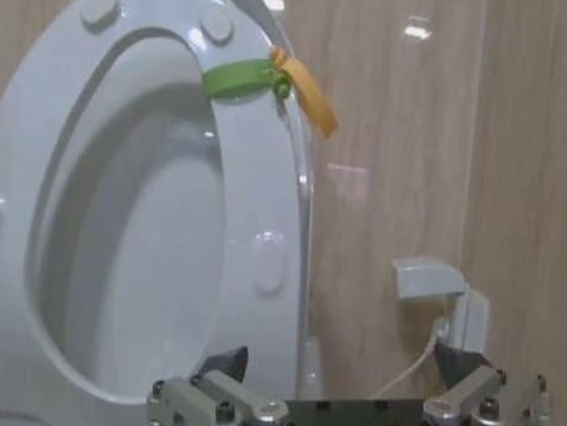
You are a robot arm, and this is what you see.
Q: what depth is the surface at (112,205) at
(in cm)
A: 51.0
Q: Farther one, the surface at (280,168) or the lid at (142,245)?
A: lid at (142,245)
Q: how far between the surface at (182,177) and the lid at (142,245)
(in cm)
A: 8.1
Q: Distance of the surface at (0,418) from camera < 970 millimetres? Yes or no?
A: Yes.
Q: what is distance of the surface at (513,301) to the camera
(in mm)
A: 585
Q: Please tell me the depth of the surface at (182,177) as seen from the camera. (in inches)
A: 20.7
